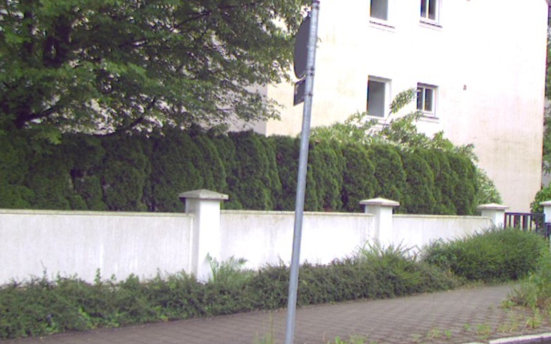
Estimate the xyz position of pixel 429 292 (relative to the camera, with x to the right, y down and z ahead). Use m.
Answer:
(2.47, 1.85, 11.37)

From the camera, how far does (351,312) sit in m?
9.07

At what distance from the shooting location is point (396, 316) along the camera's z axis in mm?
8642

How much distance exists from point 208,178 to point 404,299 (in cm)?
330

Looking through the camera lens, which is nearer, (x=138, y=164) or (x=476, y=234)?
(x=138, y=164)

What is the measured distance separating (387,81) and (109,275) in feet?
43.7

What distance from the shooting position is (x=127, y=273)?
8.88 m

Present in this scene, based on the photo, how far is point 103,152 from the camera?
361 inches

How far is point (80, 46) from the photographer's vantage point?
10111mm

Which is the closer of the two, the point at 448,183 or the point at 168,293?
the point at 168,293

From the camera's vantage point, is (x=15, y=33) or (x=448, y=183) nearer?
(x=15, y=33)

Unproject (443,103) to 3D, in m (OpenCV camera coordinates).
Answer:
(5.02, -1.96, 21.56)

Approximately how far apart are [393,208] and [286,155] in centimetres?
222

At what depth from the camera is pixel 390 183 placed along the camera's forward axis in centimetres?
1316

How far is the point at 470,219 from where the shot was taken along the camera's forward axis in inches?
570

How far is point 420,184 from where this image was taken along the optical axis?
1366 cm

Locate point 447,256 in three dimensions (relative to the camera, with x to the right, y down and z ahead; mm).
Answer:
(3114, 1491, 12895)

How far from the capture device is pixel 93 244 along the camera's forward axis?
8.57 m

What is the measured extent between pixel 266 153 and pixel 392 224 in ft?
9.08

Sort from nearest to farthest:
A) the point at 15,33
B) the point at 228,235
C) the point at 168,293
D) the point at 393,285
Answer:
the point at 15,33 → the point at 168,293 → the point at 228,235 → the point at 393,285

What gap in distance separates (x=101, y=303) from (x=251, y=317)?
69.4 inches

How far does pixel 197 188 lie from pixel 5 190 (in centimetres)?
256

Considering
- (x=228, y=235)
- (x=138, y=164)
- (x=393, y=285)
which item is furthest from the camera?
(x=393, y=285)
